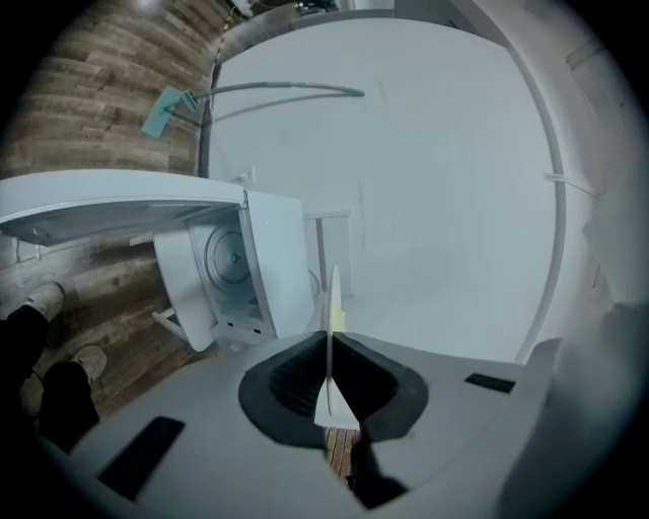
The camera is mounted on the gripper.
1. If I'm looking through this camera, how far away is the round turntable at <227, 260>? No need to be exact. Say it as you would aloud.
forty-five centimetres
2. If I'm looking through this camera, how far away is point <352, 277>? No need to be exact. Say it as you would aloud.
sixty centimetres
3. If I'm looking through this camera, how far away is point <399, 239>? No need to be exact. Say it as you would aloud.
fifty-five centimetres
4. If I'm looking through this camera, how far away is point <269, 170>? No need to be exact. Say it as you would aloud.
fifty-nine centimetres
5. If I'm looking through this camera, how far away is point <193, 193>? No need to be exact. Say it as you would aloud.
sixteen centimetres
